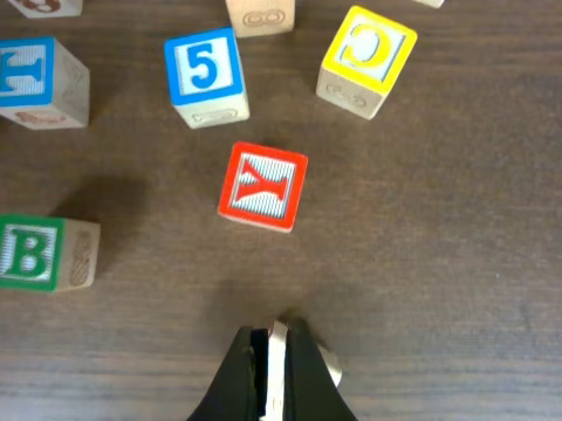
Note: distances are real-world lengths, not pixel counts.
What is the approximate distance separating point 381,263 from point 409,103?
0.08 meters

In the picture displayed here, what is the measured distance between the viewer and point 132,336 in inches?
6.87

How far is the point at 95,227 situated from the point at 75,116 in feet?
0.18

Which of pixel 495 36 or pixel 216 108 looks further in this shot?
pixel 495 36

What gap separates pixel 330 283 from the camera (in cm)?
17.6

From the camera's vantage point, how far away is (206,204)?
0.592ft

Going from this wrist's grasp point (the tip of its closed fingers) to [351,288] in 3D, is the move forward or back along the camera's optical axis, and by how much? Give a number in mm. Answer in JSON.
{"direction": "forward", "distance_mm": 80}

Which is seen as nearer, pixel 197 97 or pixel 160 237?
pixel 197 97

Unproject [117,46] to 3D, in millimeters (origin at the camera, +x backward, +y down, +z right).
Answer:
(-190, -84, -84)

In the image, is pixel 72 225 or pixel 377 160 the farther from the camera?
pixel 377 160

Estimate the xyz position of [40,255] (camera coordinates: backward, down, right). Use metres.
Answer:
(-0.149, 0.018, -0.098)

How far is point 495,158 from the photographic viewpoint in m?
0.18

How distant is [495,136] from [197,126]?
140 millimetres

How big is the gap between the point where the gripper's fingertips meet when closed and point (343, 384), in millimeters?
94

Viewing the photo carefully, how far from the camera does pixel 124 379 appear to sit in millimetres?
172

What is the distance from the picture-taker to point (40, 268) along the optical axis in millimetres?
148

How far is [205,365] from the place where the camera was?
0.17 meters

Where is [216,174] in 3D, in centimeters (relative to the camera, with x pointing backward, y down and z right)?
(-18.2, -1.7, -3.1)

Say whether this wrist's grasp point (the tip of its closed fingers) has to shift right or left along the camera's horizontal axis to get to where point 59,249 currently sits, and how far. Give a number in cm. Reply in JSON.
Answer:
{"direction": "left", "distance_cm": 8.4}

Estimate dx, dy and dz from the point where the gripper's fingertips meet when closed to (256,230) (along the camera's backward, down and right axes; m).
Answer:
(-0.084, -0.024, -0.006)

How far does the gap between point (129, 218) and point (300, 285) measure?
8.8 cm

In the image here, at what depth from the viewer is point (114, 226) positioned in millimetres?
180

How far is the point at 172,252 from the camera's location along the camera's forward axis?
0.586ft

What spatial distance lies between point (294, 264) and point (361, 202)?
0.139 ft

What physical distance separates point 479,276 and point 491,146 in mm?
60
